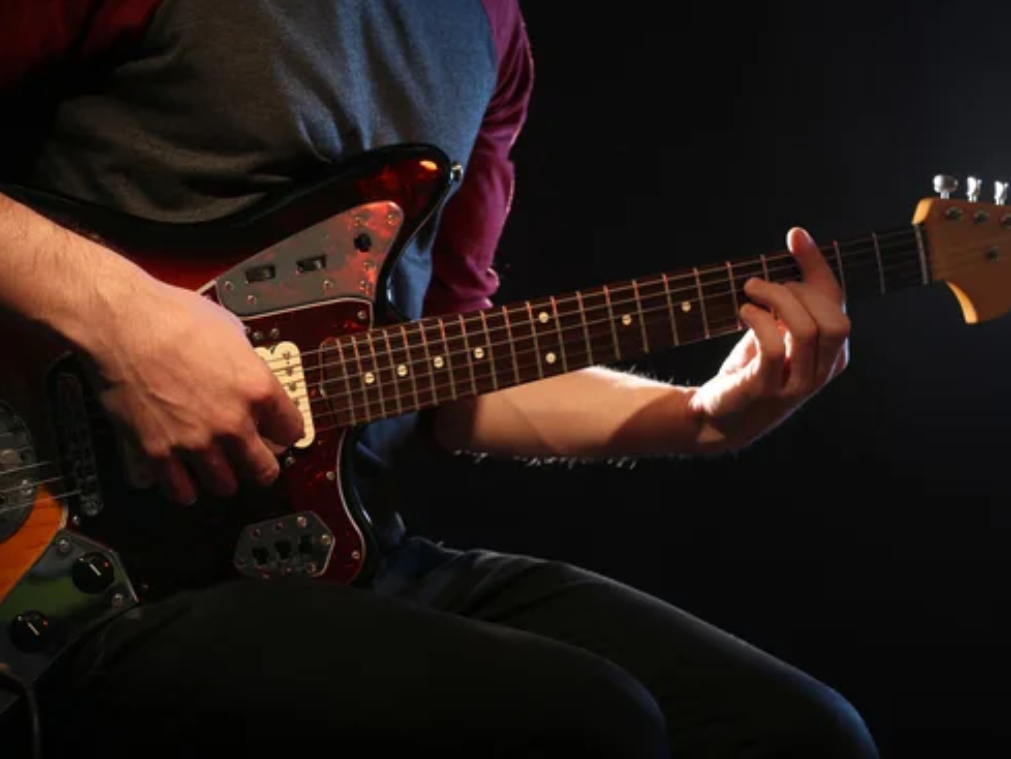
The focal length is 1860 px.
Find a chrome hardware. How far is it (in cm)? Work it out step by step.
Position in the image: (315, 263)
Endpoints: (220, 302), (402, 224)
Span in the image = sqrt((402 - 220)^2 + (302 - 224)^2) = 198 px
True span: about 12.8 cm
Depth = focal length * true span / span in the image = 1860 * 12.8 / 198 = 120.2 cm
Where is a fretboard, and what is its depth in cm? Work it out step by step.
Position in the image: (579, 331)
Endpoints: (319, 387), (921, 251)
Span in the image = sqrt((921 - 319)^2 + (387 - 251)^2) = 617 px
True span: about 41.5 cm
Depth = focal length * true span / span in the image = 1860 * 41.5 / 617 = 125.1 cm
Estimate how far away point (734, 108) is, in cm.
180.7
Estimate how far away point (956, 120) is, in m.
1.810
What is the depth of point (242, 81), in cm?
123.9
